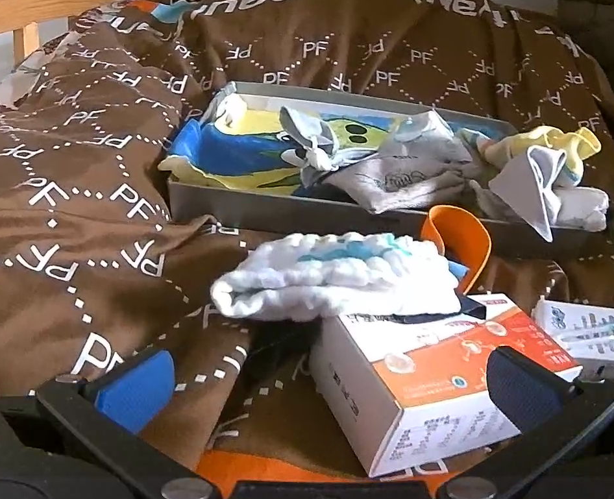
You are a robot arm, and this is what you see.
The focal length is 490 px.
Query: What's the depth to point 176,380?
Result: 196 millimetres
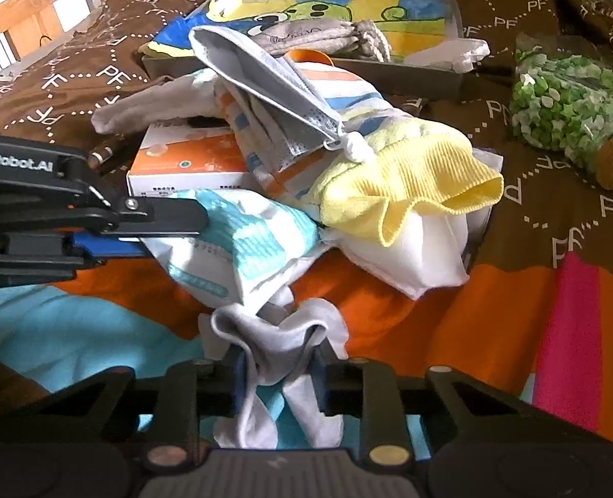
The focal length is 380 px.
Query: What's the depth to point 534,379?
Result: 137 millimetres
